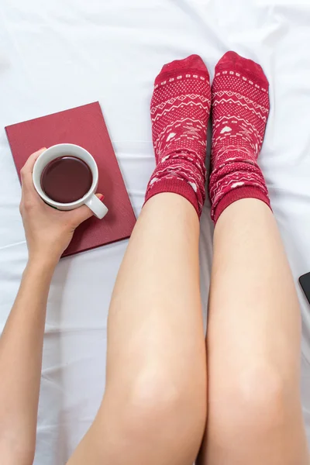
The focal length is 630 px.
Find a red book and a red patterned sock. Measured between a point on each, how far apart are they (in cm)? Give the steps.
Red book: pixel (106, 160), depth ≈ 89.0 cm
Red patterned sock: pixel (237, 132), depth ≈ 91.5 cm
Difference in the image plane ≈ 19.3 cm
Depth difference = 91.5 - 89.0 = 2.5 cm
Total distance = sqrt(difference in the image plane^2 + depth difference^2) = sqrt(19.3^2 + 2.5^2) = 19.5 cm
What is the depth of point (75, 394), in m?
0.811
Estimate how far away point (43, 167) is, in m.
0.811
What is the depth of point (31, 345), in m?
0.756
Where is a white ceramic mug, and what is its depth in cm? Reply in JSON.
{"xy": [85, 158], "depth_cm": 81.0}
